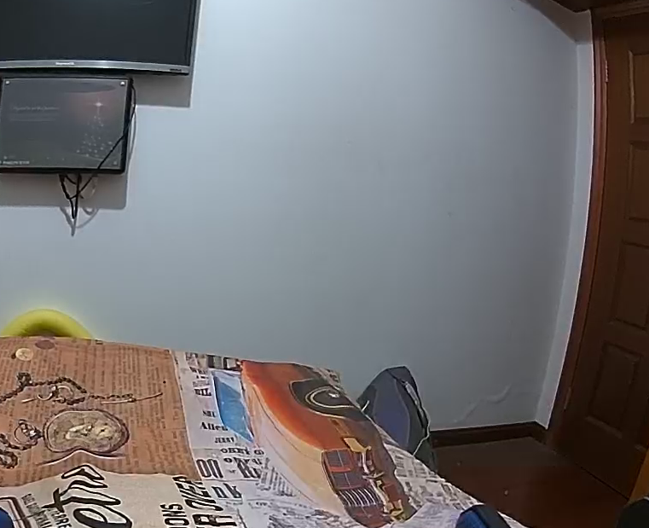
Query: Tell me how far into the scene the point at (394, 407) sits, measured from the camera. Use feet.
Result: Approx. 5.8 feet
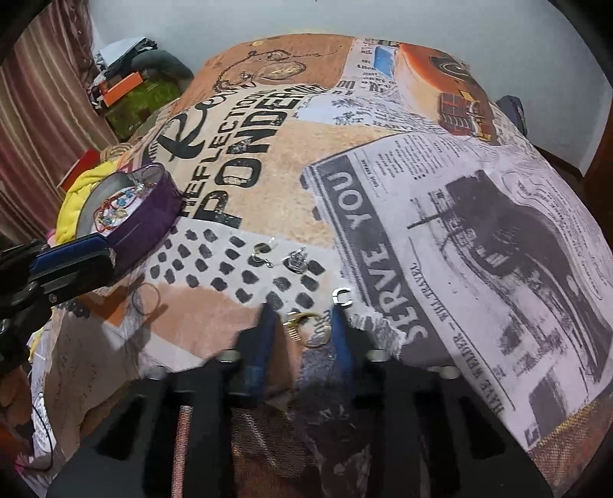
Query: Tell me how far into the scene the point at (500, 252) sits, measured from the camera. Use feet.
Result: Approx. 0.3 feet
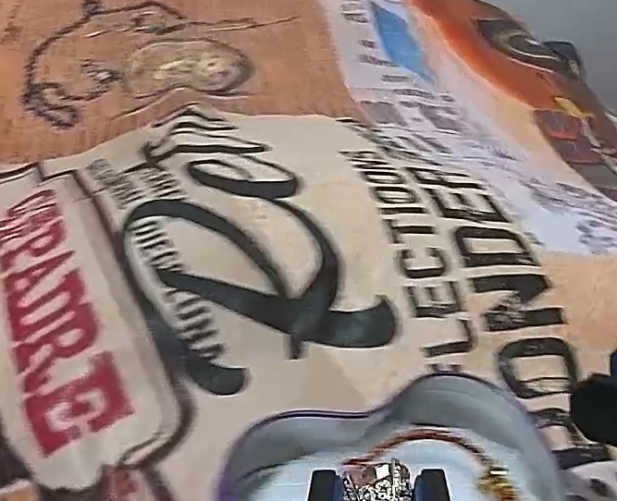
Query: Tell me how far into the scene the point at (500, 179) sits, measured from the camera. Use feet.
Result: Approx. 1.1 feet
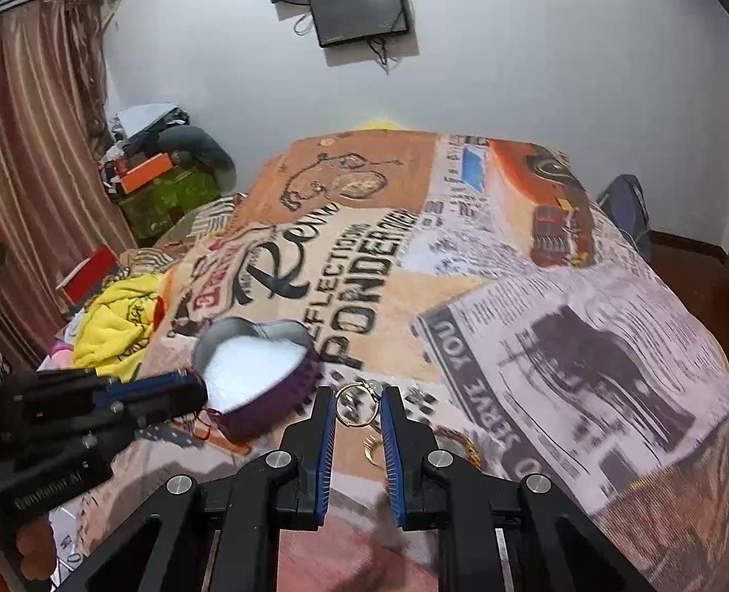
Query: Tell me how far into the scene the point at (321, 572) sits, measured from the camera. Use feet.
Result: Approx. 0.4 feet
